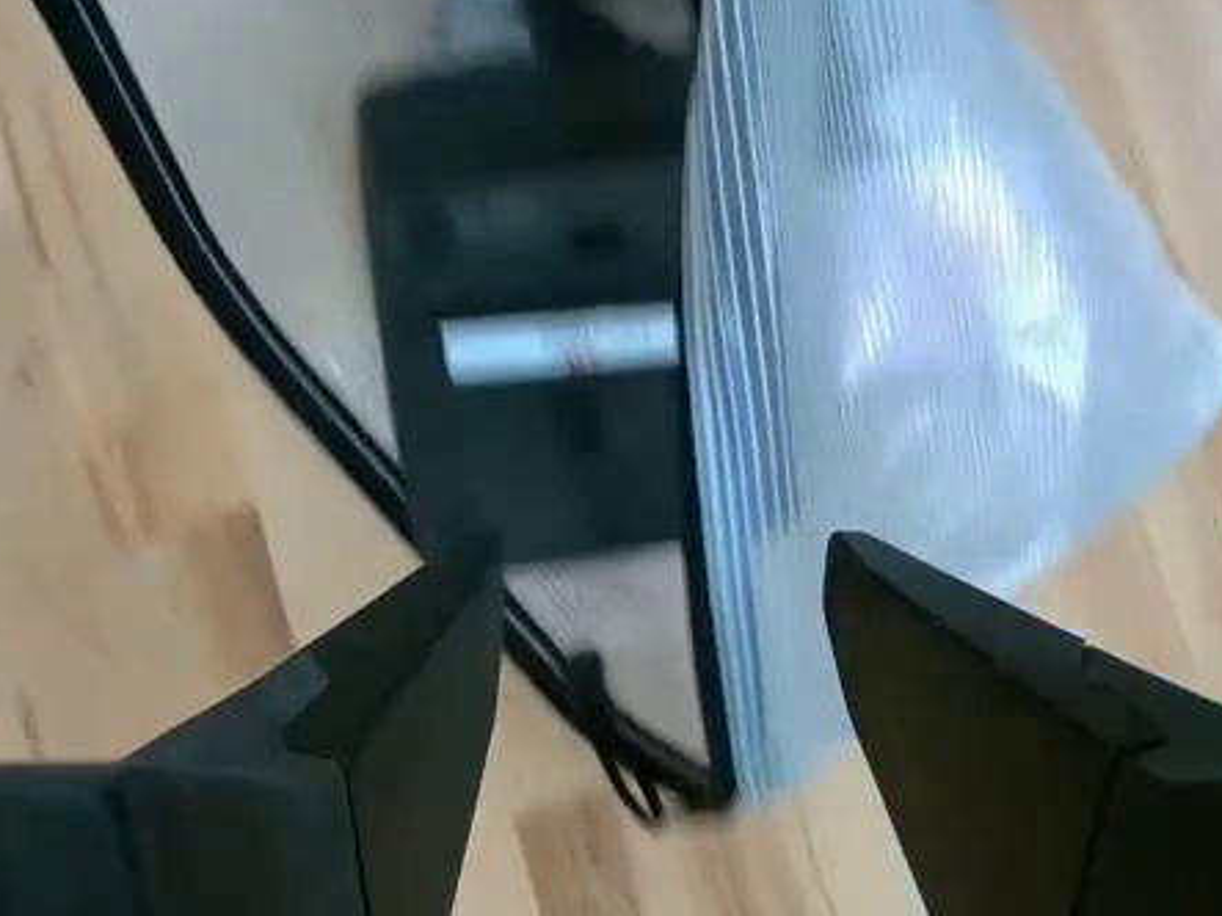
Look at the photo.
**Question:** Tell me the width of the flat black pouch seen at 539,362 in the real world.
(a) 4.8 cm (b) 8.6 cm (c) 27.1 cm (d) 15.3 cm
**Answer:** (b)

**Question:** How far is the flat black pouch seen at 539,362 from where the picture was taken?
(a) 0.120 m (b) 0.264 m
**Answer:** (b)

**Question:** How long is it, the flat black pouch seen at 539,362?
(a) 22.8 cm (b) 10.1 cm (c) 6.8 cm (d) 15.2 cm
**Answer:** (d)

